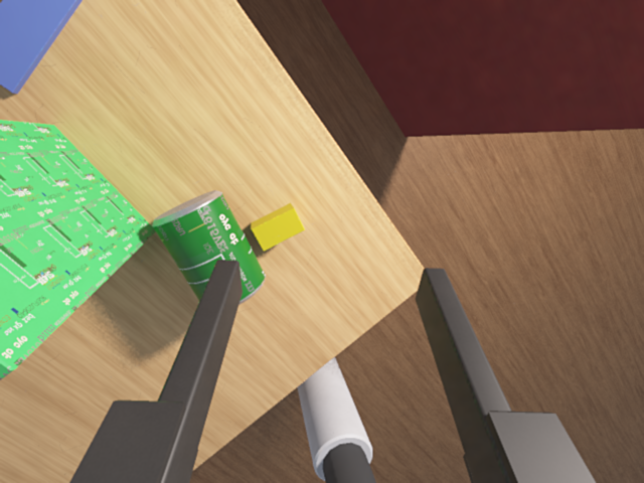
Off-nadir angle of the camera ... 20°
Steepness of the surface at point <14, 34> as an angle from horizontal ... 0°
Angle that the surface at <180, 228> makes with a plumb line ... 79°
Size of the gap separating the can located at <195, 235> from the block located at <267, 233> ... 0.9 centimetres
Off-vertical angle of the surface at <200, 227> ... 75°
